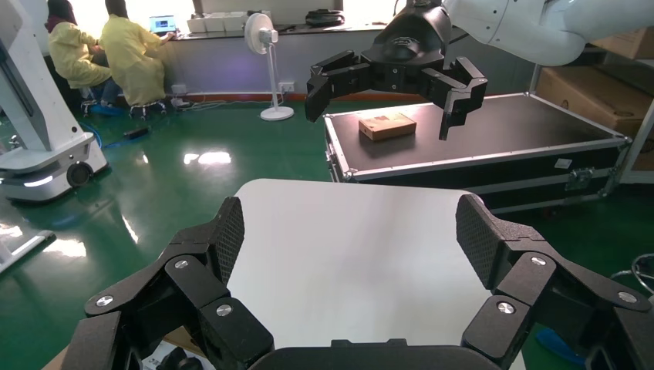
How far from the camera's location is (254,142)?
10.156 ft

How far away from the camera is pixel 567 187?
166.4 centimetres

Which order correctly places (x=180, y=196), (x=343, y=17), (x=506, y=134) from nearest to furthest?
(x=506, y=134) < (x=180, y=196) < (x=343, y=17)

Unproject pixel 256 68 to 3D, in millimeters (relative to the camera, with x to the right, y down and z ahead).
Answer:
(-806, -1360, 3785)

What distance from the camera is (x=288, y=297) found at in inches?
22.30

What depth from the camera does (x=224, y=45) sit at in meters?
3.669

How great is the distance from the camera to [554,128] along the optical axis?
176.0 centimetres

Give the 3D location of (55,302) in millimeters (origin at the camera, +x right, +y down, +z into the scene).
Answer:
(-1296, 542, 1585)

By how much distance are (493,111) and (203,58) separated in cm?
313.8

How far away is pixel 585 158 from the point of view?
1.574 metres

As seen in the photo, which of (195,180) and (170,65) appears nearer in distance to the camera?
(195,180)

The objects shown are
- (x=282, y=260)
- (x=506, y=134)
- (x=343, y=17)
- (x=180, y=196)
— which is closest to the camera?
(x=282, y=260)

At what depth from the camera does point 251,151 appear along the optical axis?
2939mm

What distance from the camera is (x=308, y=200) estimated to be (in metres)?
0.797

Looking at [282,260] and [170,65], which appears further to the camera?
[170,65]

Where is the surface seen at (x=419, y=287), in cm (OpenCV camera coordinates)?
(15.8, 16.9, 57.8)

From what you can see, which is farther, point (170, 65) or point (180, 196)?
point (170, 65)

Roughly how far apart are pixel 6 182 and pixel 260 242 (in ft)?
8.198

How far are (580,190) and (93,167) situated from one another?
3.197 m

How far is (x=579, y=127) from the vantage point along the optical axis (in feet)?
5.761

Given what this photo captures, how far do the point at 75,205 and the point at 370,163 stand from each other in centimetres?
203.5

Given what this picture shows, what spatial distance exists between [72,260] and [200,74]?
2664 mm

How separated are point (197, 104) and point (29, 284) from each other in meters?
2.632
